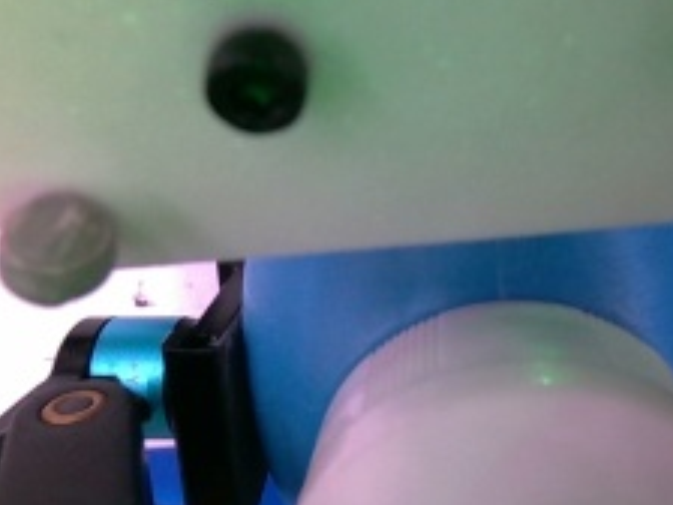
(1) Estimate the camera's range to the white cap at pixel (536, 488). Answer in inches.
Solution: Roughly 2.0 inches from the viewpoint.
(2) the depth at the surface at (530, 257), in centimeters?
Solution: About 7.1 centimeters from the camera.
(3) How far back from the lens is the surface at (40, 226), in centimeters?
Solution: That's 5.8 centimeters.
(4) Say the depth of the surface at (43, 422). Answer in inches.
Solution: 2.9 inches from the camera.
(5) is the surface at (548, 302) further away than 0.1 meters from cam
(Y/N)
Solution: N.
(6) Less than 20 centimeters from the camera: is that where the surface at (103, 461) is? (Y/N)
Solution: Y.
